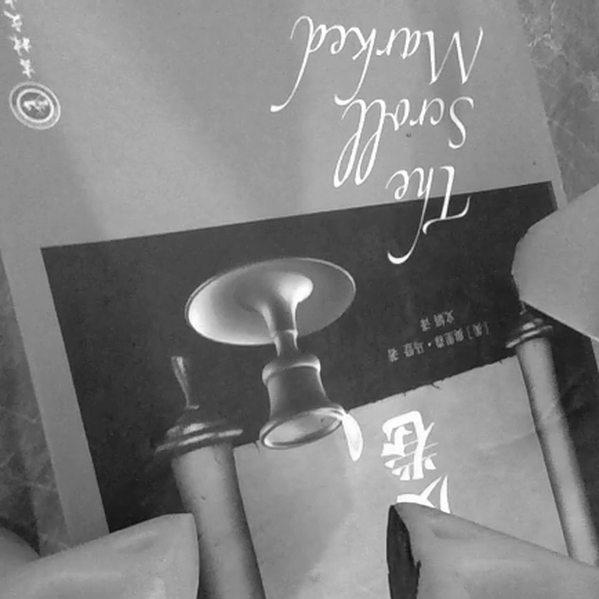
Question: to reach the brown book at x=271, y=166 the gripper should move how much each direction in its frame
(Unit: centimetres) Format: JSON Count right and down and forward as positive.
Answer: {"right_cm": -0.6, "down_cm": -5.4, "forward_cm": 4.8}

